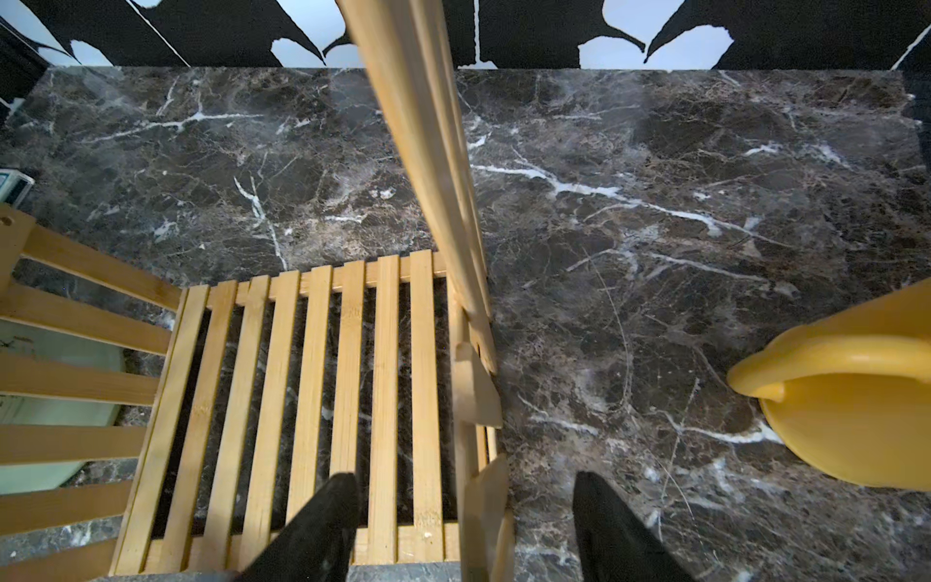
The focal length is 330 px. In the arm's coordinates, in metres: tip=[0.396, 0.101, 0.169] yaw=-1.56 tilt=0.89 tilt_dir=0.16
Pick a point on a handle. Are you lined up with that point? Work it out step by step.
Handle: at (829, 354)
Going straight down, the gripper lands at: (463, 485)
Gap right in the picture ≈ 0.151 m
Gap up in the picture ≈ 0.045 m
Picture right, in the arm's axes = (cos(yaw), sin(yaw)) = (cos(-1.56), sin(-1.56)) = (0.011, -1.000)
Picture up, in the arm's axes = (-sin(yaw), cos(yaw)) = (1.000, 0.011)
Move = gap right · picture right + gap up · picture up = 0.151 · (0.011, -1.000) + 0.045 · (1.000, 0.011) = (0.047, -0.151) m
Target = tip + move = (0.396, 0.101) + (0.047, -0.151) = (0.443, -0.050) m
Length of the move = √(0.047² + (-0.151)²) = 0.158 m
Lined up (within 0.02 m)? 0.158 ≥ 0.02, so no
